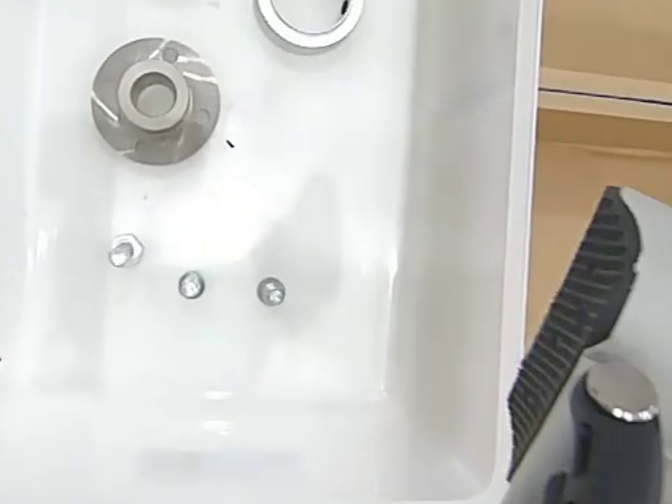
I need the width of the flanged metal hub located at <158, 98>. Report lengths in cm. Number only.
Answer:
5.5
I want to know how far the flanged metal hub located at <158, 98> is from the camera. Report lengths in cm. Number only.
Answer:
27.2
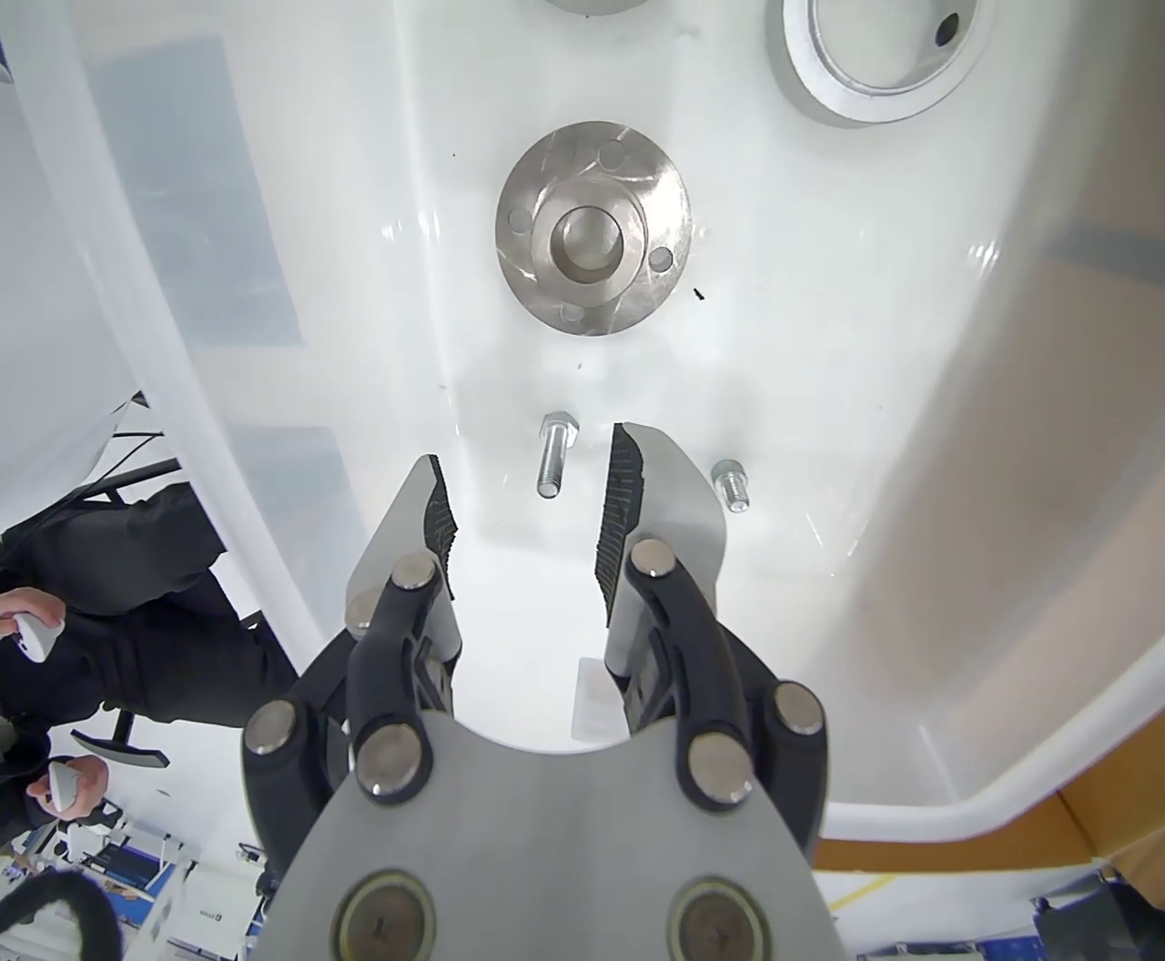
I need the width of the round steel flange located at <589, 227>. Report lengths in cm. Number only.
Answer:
5.6
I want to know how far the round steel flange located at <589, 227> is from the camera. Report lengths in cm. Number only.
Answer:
11.1
